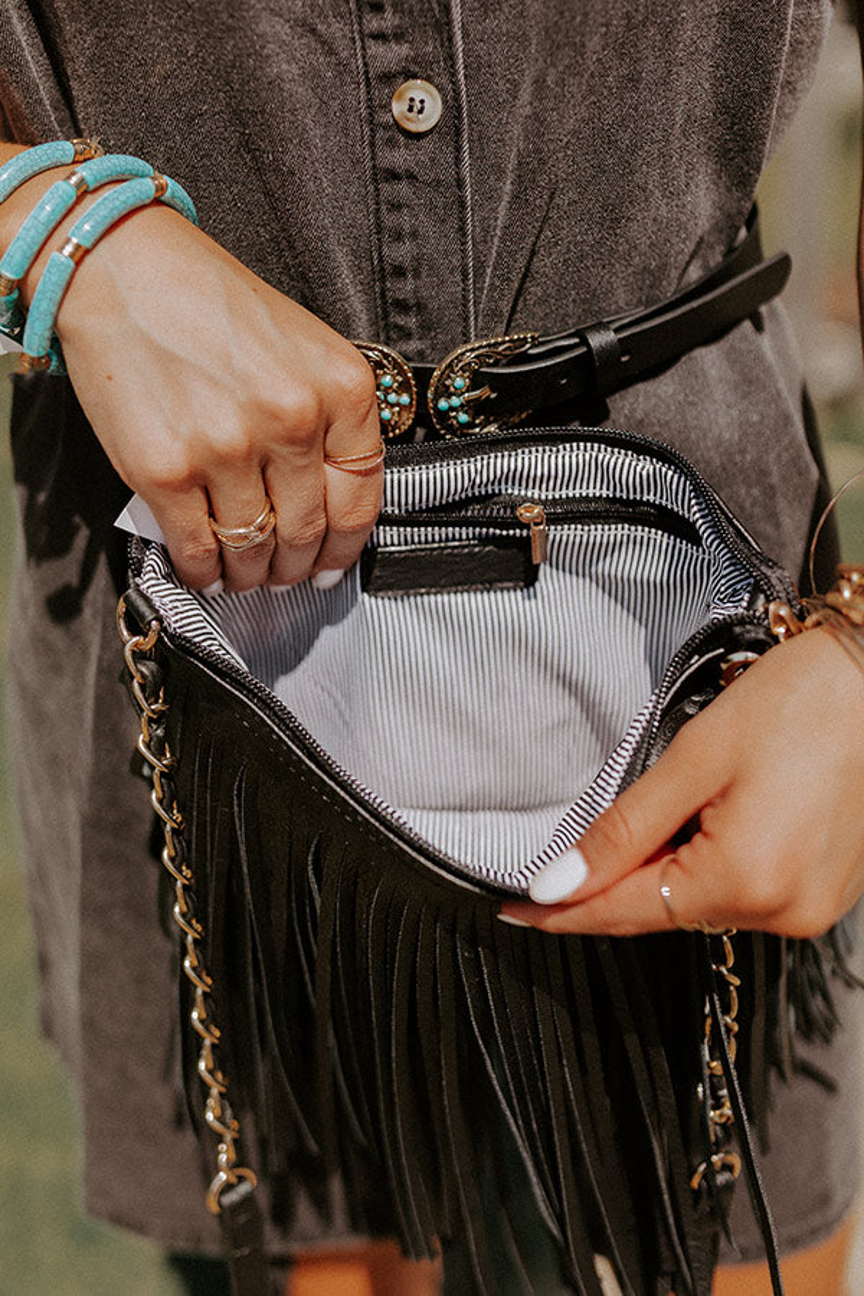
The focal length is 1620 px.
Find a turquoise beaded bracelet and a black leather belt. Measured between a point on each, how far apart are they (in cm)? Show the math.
Turquoise beaded bracelet: pixel (77, 254), depth: about 48.5 cm
Black leather belt: pixel (573, 354), depth: about 54.6 cm
Gap in the image plane: about 15.5 cm
Depth gap = 54.6 - 48.5 = 6.1 cm
Straight-line distance = sqrt(gap in the image plane^2 + depth gap^2) = sqrt(15.5^2 + 6.1^2) = 16.7 cm
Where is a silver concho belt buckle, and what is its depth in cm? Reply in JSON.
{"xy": [445, 386], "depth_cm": 55.0}
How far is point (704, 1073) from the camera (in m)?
0.536
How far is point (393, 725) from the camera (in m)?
0.594
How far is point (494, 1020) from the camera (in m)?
0.526
